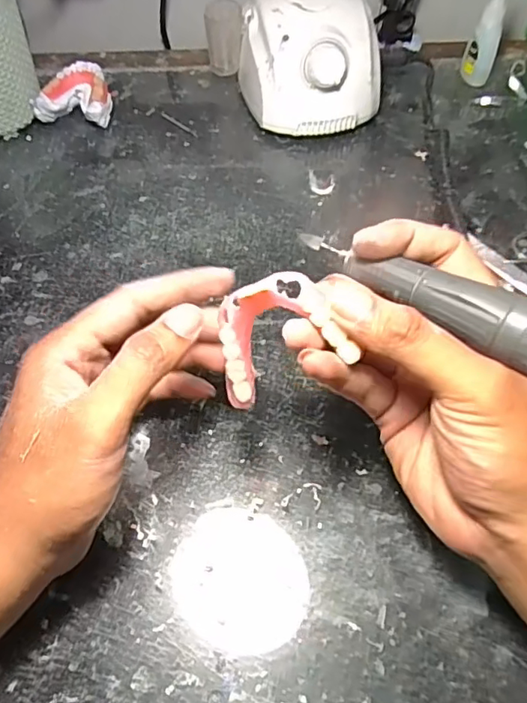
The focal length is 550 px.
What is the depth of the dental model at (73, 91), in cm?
48.4
